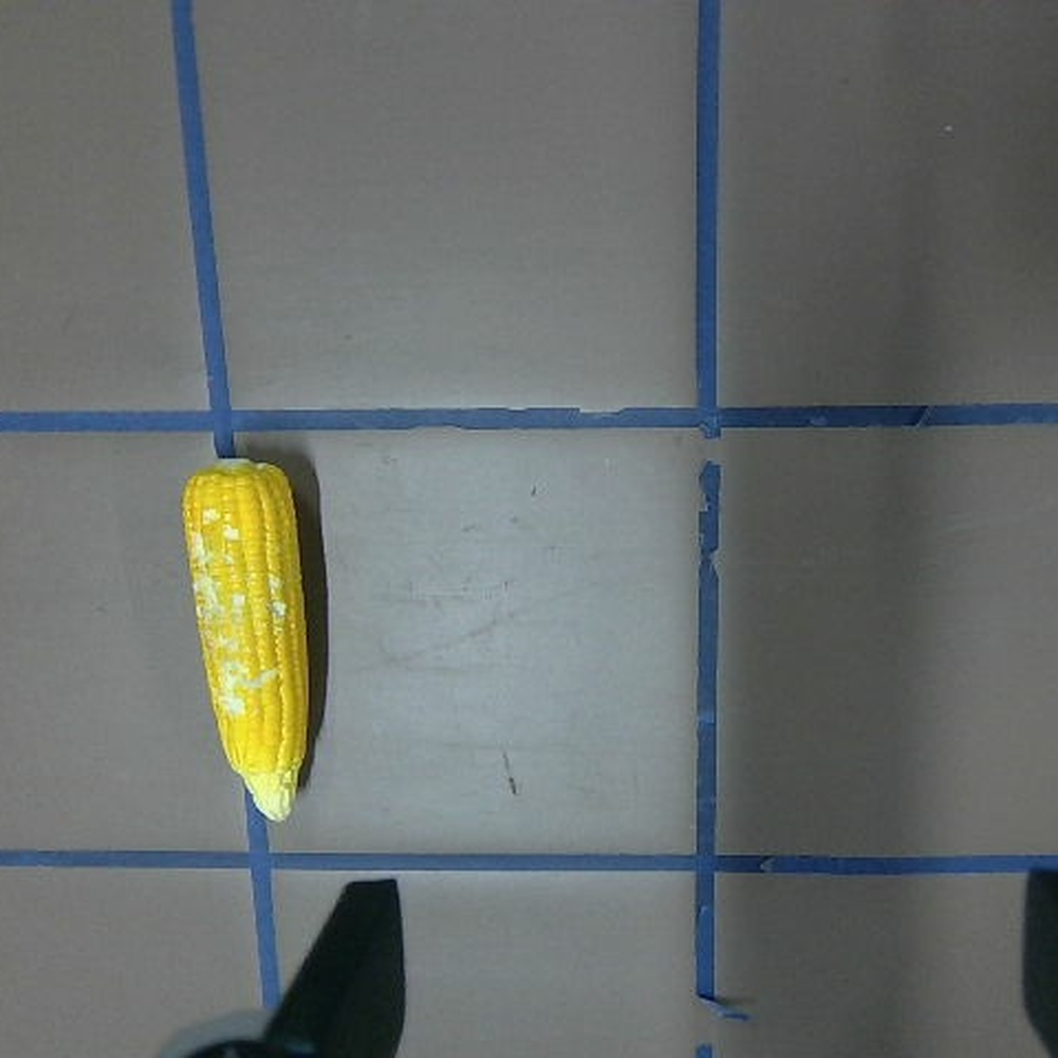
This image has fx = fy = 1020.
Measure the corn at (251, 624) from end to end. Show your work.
True size ~ 18.3 cm
Opposite edges: (232, 458), (274, 817)
Size in pixels = sqrt((274 - 232)**2 + (817 - 458)**2) = 361 px
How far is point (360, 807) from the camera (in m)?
0.539
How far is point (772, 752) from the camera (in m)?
0.527
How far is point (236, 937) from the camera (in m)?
0.558
